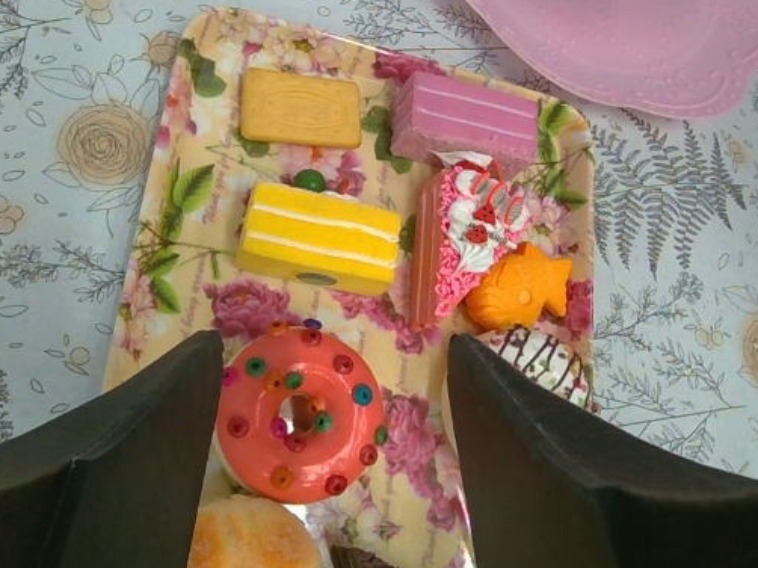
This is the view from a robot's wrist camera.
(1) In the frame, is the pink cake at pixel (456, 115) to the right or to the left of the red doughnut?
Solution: right
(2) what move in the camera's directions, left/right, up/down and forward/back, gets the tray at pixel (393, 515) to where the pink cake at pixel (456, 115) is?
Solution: right: 0.031 m, up: 0.175 m, forward: 0.027 m
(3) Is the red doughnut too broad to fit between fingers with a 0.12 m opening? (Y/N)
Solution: N
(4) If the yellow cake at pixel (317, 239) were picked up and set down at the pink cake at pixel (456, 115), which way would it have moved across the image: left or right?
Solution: right
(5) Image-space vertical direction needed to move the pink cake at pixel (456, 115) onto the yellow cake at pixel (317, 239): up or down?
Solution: down
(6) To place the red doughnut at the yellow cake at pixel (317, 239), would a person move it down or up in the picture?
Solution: up
